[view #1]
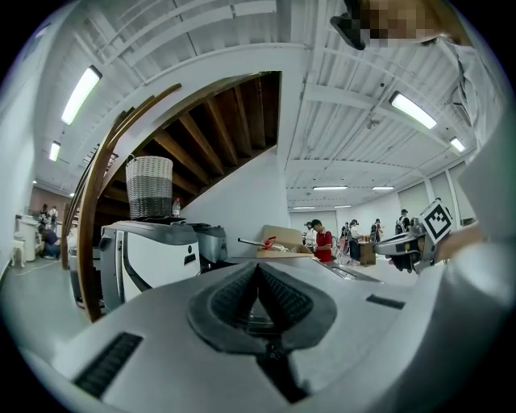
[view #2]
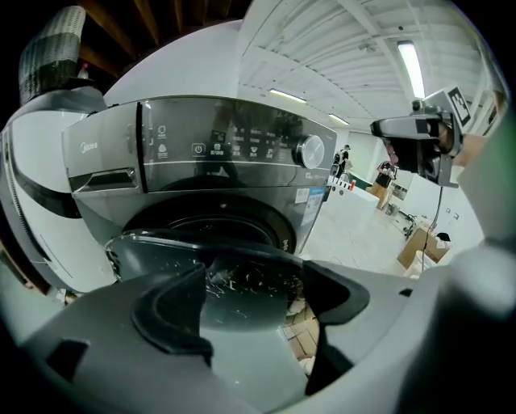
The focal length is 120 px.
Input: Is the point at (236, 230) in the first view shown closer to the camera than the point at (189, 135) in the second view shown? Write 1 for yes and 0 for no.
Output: 0
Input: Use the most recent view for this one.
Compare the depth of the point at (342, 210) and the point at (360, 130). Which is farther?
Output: The point at (360, 130).
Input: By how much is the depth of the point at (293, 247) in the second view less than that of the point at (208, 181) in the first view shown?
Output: 1.48 m.
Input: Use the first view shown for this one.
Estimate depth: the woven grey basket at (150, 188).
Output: About 0.66 m.
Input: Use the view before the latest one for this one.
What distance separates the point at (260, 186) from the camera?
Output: About 1.98 m.
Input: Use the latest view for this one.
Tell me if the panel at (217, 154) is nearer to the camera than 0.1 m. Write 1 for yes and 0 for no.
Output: 0
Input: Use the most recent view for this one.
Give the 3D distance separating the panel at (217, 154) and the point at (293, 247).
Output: About 0.34 m.
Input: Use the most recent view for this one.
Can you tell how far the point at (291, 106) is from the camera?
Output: About 3.84 m.
